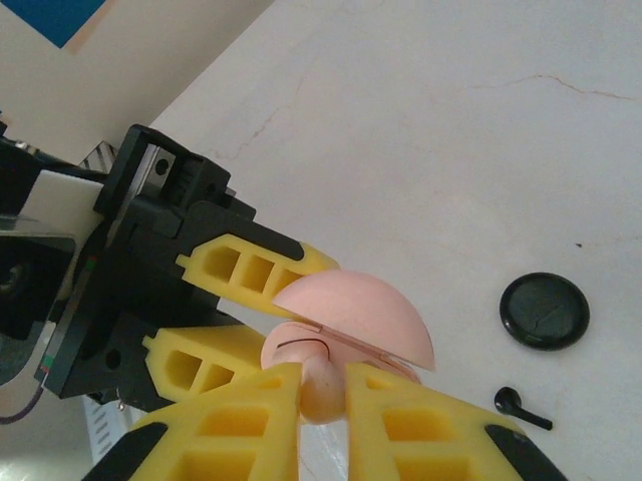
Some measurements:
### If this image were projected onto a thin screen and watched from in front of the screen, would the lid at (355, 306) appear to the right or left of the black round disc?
Left

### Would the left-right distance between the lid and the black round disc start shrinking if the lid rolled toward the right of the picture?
Yes

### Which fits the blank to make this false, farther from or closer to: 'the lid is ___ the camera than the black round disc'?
Farther from

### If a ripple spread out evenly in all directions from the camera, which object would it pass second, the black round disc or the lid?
The black round disc

